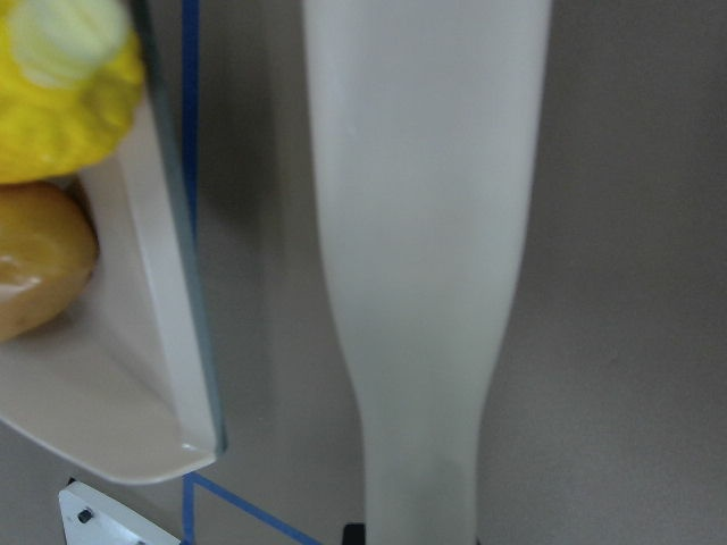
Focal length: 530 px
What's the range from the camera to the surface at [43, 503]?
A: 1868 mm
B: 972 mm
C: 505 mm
C
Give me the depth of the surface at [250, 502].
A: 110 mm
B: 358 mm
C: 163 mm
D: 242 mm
B
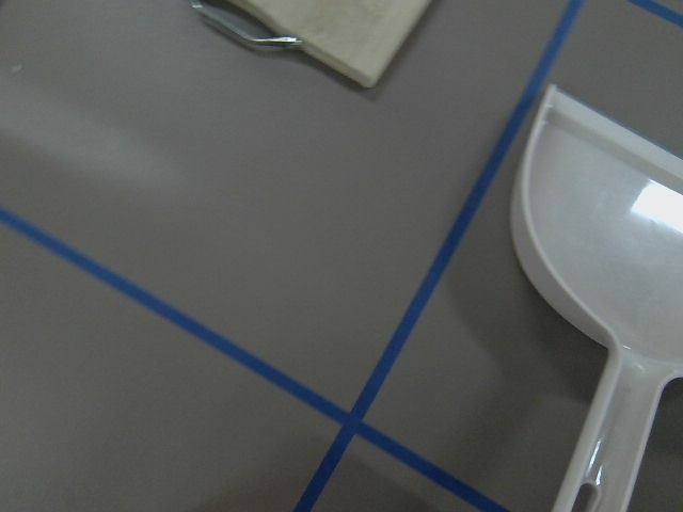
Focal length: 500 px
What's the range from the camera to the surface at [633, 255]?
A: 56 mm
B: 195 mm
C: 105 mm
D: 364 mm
D
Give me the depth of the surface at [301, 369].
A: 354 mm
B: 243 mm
A
